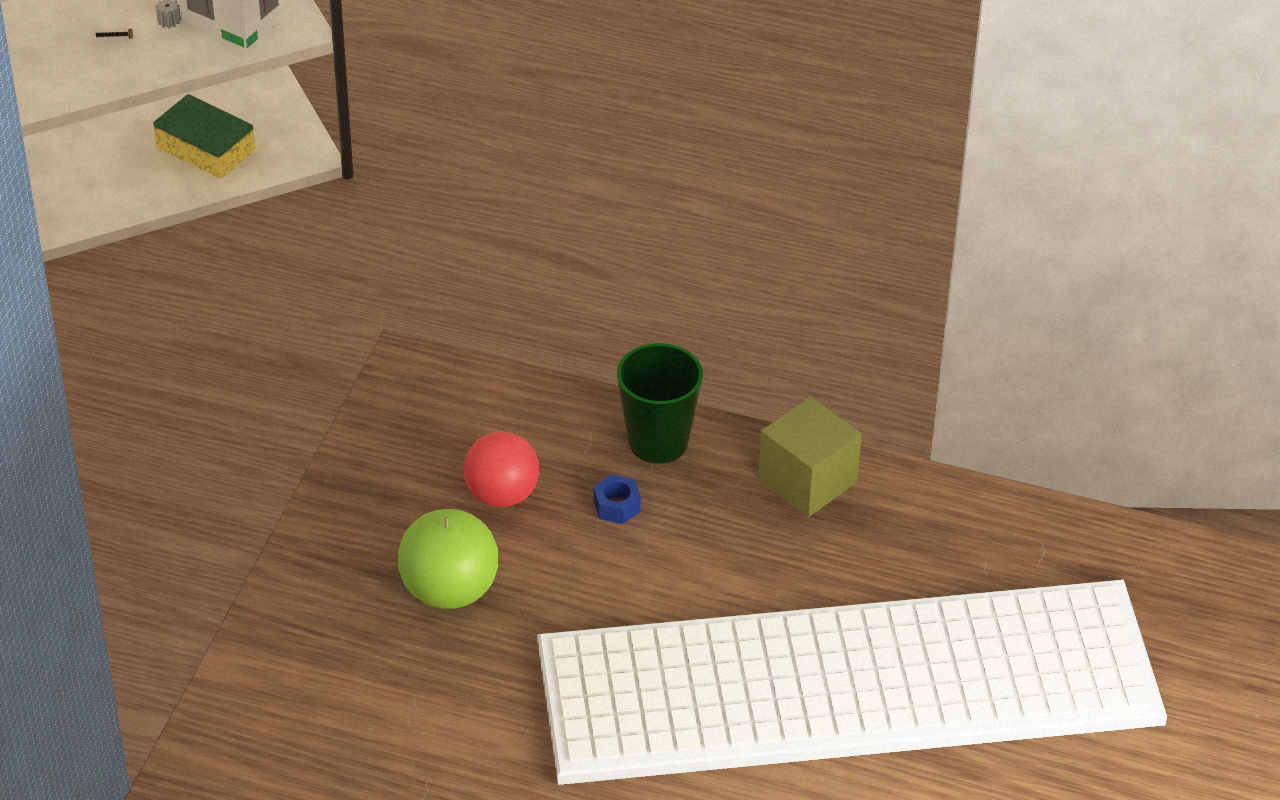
Input: Camera distance of the nut seen at x=617, y=490 (m)? Digits only.
Output: 2.43
Input: Camera distance of point x=225, y=770 (m)? Digits only.
Output: 2.24
Input: Camera distance of the ball seen at x=501, y=469 (m)? Digits only.
Output: 2.38
